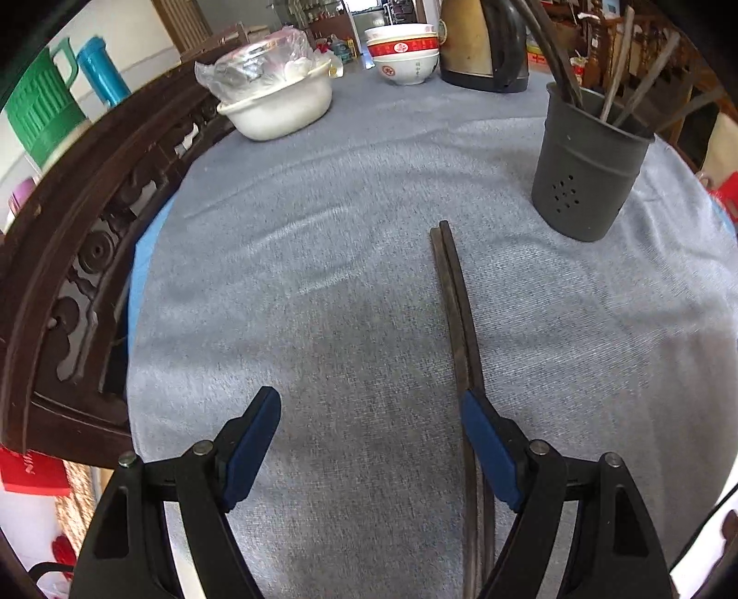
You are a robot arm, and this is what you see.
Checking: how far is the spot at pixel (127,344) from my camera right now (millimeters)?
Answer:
Roughly 234mm.
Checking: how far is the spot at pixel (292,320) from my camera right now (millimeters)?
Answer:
Roughly 187mm.
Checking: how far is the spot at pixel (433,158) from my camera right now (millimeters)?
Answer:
Roughly 237mm.
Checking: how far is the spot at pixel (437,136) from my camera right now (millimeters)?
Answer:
Roughly 256mm.
